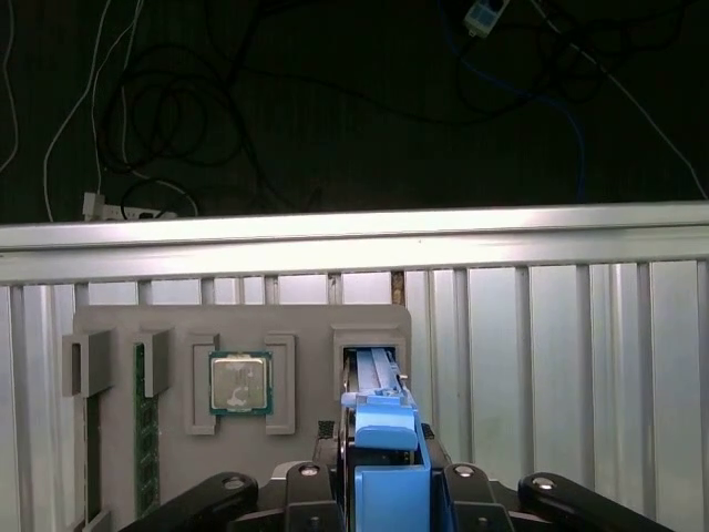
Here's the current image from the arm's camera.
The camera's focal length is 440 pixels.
Of the disk at [386, 426] and the tray at [239, 327], the one sitting further away is the tray.
Between the surface at [161, 229] and the surface at [425, 84], the more distant from the lens is the surface at [425, 84].
The straight-line distance between the tray at [239, 327] and the disk at [386, 426] is 16.2 cm.
Along the camera's viewing axis, the surface at [108, 196] is 110.6 cm out.
